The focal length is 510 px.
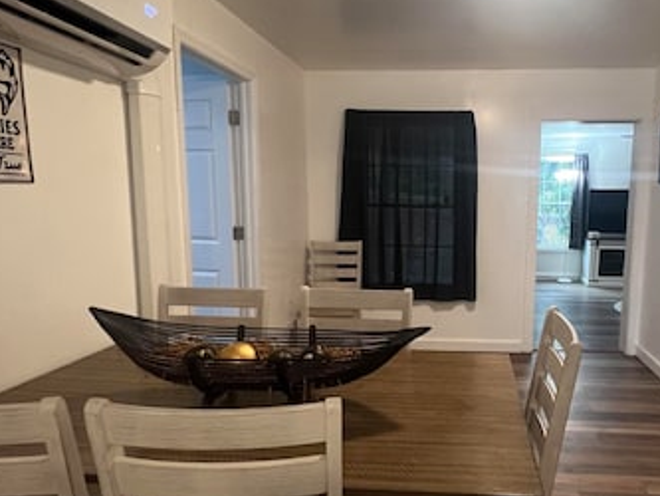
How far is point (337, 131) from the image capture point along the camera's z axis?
4.21 meters

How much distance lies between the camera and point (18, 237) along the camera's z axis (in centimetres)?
176

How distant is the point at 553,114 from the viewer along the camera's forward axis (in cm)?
375

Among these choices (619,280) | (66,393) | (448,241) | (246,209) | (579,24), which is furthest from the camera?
(619,280)

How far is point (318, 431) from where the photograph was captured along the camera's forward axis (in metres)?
0.91

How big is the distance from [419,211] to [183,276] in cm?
210

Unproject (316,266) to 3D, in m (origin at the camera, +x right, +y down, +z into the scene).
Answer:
(-0.06, 0.16, 4.06)

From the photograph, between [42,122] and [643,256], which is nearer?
[42,122]

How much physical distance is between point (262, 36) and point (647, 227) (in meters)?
3.09

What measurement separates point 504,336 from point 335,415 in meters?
3.51

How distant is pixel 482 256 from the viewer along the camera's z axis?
158 inches

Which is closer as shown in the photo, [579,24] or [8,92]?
[8,92]

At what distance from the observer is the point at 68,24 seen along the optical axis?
1.71m

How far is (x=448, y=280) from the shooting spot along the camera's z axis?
13.3 ft

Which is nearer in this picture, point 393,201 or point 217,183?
point 217,183

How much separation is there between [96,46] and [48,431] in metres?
1.32

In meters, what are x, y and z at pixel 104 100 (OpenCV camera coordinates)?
(-0.78, -0.53, 2.10)

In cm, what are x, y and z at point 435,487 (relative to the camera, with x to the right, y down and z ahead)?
(22, 49, 101)

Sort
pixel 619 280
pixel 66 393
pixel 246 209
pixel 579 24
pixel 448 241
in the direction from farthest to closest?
pixel 619 280 → pixel 448 241 → pixel 246 209 → pixel 579 24 → pixel 66 393

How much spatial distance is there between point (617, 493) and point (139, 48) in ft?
8.56

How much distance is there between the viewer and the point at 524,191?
388 cm

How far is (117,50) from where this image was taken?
6.31 ft

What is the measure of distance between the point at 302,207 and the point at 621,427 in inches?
108
